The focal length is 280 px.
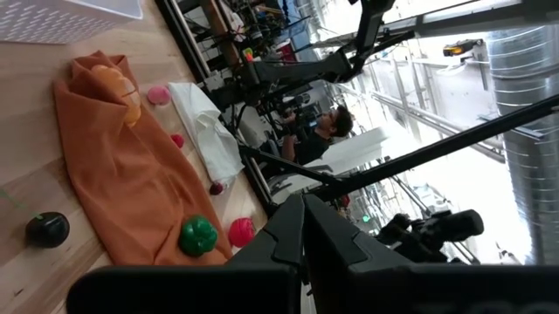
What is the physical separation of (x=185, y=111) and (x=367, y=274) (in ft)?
1.799

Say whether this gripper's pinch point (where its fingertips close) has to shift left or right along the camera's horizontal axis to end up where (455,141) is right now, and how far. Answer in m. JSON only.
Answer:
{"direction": "right", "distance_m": 0.473}

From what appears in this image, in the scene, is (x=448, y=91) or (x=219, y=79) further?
(x=448, y=91)

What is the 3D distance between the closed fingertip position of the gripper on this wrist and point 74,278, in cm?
20.8

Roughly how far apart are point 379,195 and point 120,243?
14.752 ft

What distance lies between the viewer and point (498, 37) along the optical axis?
2.224m

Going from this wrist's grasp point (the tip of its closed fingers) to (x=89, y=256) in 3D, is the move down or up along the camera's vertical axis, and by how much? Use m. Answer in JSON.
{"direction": "down", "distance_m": 0.062}

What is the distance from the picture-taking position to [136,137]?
0.339 meters

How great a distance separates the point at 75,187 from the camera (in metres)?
0.246

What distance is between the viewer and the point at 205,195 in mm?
433

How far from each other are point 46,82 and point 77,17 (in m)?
0.073

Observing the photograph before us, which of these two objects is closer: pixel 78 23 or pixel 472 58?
pixel 78 23

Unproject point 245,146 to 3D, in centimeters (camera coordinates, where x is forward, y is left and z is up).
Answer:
(83.1, 10.4, 3.7)

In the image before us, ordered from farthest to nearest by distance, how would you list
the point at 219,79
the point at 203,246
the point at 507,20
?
the point at 507,20 > the point at 219,79 > the point at 203,246

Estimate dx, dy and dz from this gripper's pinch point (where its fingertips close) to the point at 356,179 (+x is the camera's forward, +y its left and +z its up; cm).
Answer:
(74.5, -21.8, -4.0)

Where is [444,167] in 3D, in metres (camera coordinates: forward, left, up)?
(4.057, -2.351, -0.119)

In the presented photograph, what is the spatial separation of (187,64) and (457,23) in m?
2.542

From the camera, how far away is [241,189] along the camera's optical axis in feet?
2.451

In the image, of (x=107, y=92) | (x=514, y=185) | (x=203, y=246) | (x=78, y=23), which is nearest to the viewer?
(x=78, y=23)

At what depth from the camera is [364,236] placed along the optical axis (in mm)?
71

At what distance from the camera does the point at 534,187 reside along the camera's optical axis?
2.490 meters

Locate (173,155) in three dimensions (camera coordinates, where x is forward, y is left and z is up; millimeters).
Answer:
(400, 153, 6)

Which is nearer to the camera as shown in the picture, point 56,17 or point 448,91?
point 56,17

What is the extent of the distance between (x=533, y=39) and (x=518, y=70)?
0.238 m

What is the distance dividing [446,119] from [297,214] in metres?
4.442

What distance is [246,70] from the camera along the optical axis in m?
0.767

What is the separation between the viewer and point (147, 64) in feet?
1.642
